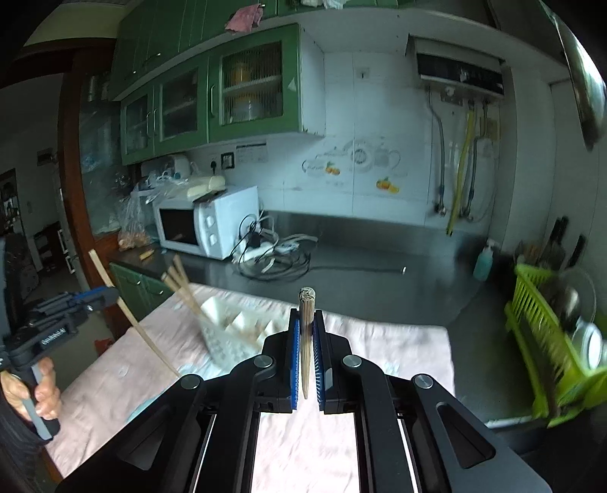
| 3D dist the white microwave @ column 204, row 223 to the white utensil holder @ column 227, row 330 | 61.5 cm |
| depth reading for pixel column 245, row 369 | 7.0 cm |
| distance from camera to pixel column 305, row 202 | 107.1 cm |
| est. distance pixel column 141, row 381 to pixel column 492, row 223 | 130.2 cm |
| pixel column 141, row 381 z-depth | 36.1 cm |
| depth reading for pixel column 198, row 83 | 64.9 cm |
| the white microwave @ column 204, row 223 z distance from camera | 84.5 cm |
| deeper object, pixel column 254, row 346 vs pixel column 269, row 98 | Pixel column 269, row 98 |
